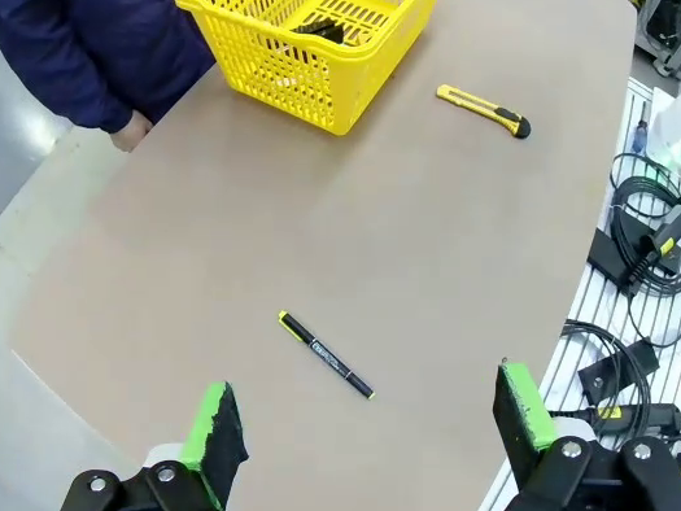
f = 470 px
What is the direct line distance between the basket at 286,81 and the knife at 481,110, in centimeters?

I get 28.1cm.

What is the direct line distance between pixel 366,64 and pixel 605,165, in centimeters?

I get 39.7cm.

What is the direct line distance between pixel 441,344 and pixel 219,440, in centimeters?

I get 41.6cm.

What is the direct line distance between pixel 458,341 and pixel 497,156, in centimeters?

I get 26.3cm.

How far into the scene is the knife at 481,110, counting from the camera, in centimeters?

Roughly 62.4cm.

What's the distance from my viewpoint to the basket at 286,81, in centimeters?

Maybe 53.1cm.

